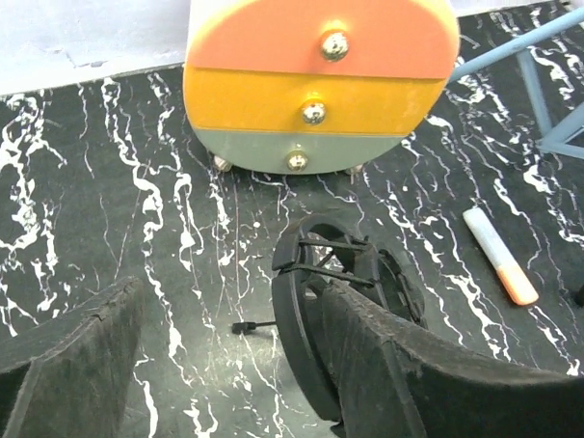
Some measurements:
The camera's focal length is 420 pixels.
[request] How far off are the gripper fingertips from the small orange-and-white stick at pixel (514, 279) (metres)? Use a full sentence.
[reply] The Euclidean distance from the gripper fingertips to the small orange-and-white stick at pixel (514, 279) is 0.420 m.
